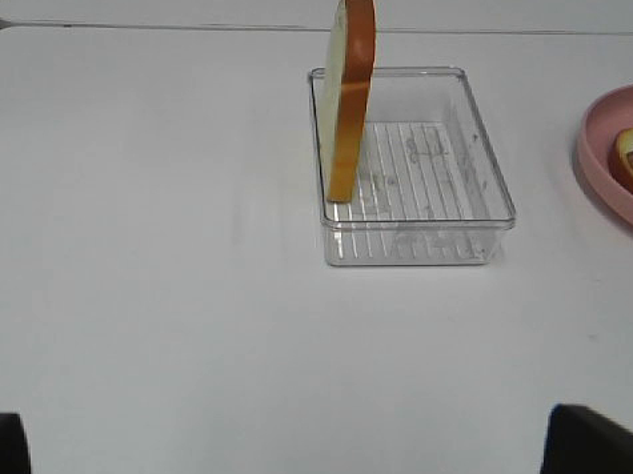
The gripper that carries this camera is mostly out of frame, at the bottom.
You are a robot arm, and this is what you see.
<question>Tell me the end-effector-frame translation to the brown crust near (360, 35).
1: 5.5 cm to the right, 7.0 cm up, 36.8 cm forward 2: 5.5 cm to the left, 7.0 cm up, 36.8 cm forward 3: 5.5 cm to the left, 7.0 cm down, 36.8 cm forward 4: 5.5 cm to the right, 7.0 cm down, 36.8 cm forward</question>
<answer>1</answer>
